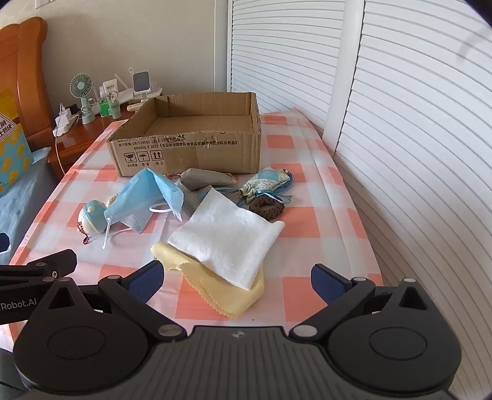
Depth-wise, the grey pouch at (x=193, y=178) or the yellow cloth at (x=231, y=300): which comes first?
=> That would be the yellow cloth.
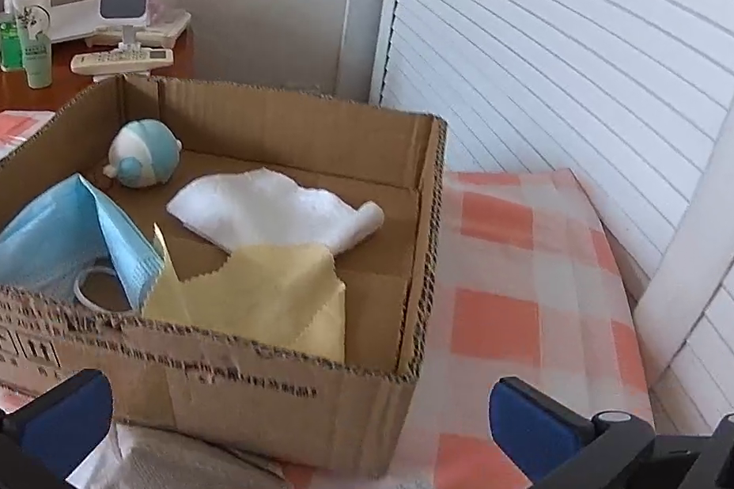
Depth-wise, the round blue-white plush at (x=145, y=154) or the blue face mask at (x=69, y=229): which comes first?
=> That would be the blue face mask.
